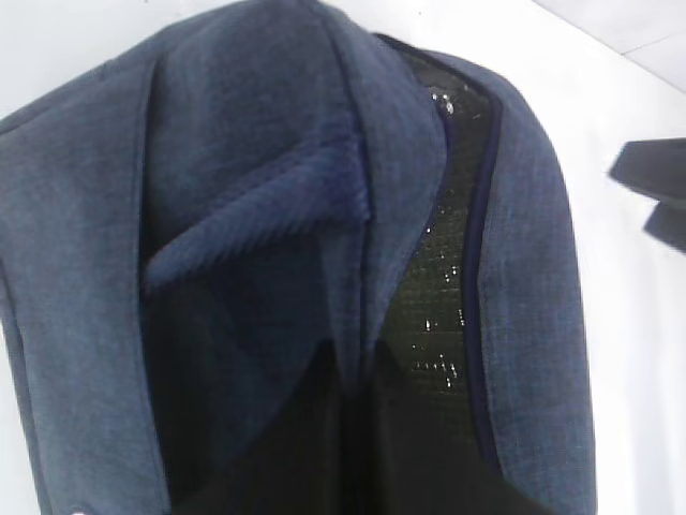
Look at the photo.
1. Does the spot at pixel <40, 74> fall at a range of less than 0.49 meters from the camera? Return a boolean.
True
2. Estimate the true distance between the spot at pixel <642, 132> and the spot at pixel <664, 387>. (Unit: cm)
About 25.8 centimeters apart.
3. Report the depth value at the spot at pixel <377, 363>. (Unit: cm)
Roughly 10.3 centimeters from the viewpoint.
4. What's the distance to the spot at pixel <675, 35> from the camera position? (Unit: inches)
Its depth is about 19.6 inches.
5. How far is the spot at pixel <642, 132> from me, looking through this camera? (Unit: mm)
Maybe 550 millimeters.
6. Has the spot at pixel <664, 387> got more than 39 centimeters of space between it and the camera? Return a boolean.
True
